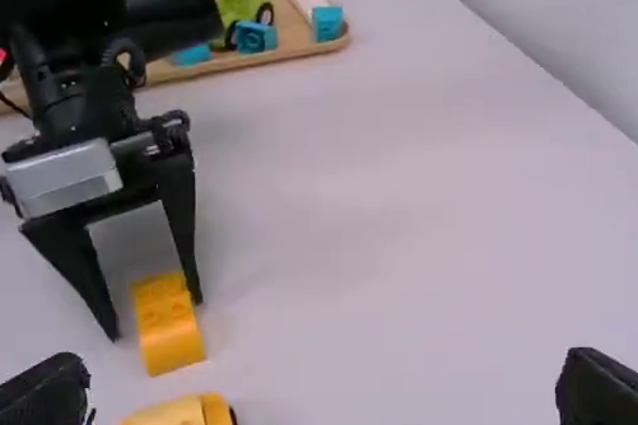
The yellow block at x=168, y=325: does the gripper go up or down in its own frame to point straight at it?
down
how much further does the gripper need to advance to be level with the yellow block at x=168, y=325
145 millimetres
